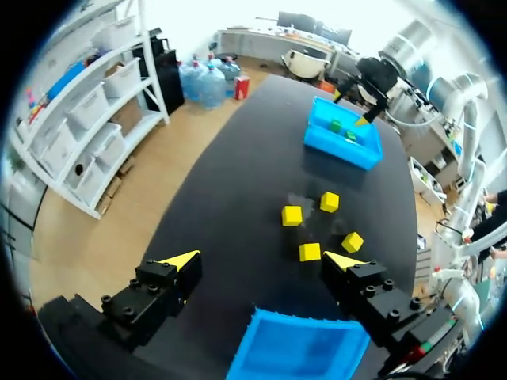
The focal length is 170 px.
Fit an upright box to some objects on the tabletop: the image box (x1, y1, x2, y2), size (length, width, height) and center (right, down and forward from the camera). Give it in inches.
1. yellow cube: [299, 243, 321, 262], [1.3, 1.2, 1.1], [4.0, 4.6, 11.1] in
2. yellow cube: [341, 232, 364, 253], [1.5, 1.3, 1.2], [7.9, 4.4, 11.5] in
3. yellow cube: [282, 206, 303, 226], [1.4, 1.3, 1.1], [2.9, 2.1, 12.3] in
4. yellow cube: [320, 192, 339, 213], [1.5, 1.3, 1.2], [6.3, 1.1, 13.1] in

